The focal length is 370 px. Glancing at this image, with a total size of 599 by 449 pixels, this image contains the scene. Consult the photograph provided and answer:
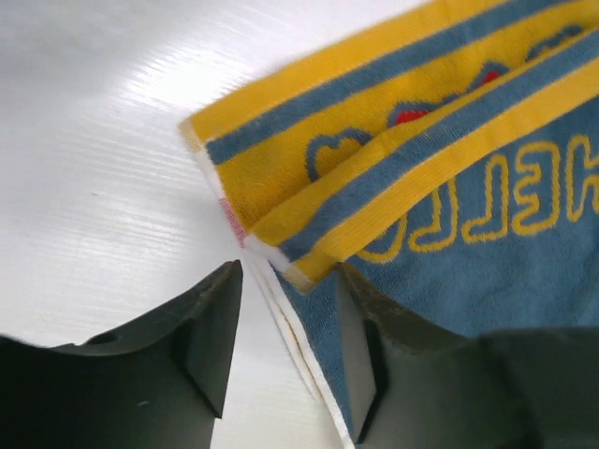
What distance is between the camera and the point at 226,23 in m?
0.16

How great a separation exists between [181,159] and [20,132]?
0.228 feet

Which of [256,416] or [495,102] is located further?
[256,416]

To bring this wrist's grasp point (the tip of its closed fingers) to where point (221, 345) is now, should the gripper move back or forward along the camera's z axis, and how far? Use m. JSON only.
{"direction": "back", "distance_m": 0.026}

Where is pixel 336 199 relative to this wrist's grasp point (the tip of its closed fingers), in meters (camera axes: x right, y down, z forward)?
(0.021, -0.029, 0.010)

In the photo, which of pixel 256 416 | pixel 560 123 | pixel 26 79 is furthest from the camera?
pixel 256 416

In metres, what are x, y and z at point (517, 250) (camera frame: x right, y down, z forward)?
(0.126, 0.012, 0.213)

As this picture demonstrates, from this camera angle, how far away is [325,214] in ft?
0.52

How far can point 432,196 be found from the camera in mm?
198

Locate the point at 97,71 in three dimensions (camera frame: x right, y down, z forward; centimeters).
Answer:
(-9.0, -7.0, 15.9)

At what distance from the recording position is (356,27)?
0.558 feet

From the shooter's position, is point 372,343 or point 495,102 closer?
point 372,343

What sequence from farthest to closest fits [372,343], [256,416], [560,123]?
[256,416]
[560,123]
[372,343]

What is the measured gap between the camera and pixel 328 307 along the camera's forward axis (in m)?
0.21

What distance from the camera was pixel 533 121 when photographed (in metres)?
0.18

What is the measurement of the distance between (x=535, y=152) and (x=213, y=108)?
0.17m

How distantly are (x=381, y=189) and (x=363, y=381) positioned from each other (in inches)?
3.39

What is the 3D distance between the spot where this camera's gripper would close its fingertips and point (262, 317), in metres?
0.07

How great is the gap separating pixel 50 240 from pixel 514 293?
10.10 inches

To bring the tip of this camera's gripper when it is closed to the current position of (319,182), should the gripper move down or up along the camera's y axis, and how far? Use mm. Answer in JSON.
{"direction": "up", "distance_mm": 37}

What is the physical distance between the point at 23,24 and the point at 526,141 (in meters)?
0.24

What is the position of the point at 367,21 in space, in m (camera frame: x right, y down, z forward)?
(0.031, -0.098, 0.170)

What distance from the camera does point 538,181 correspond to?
8.07 inches

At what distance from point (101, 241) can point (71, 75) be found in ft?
0.25

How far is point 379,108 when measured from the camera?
183 mm

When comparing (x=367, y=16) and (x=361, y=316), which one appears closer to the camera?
(x=361, y=316)

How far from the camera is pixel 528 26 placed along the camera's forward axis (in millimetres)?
181
